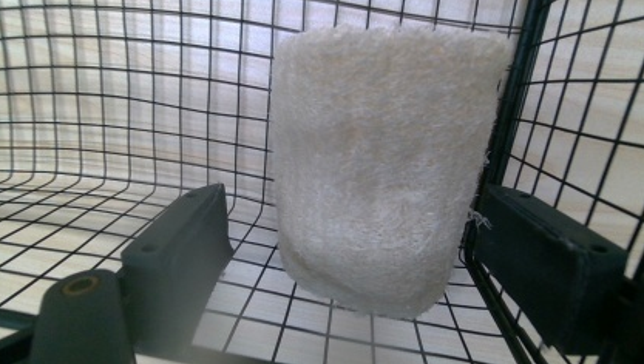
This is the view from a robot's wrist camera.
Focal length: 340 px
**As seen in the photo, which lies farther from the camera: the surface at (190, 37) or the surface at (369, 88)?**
the surface at (190, 37)

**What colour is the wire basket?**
Black or very dark green

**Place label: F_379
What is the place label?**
F_379

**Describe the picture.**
A pale, fuzzy, fabric-like object leans in the corner of a dark wire basket, with two dark gripper fingers in the foreground.

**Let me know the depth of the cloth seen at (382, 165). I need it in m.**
0.081 m

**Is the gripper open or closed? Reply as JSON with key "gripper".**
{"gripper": "open"}

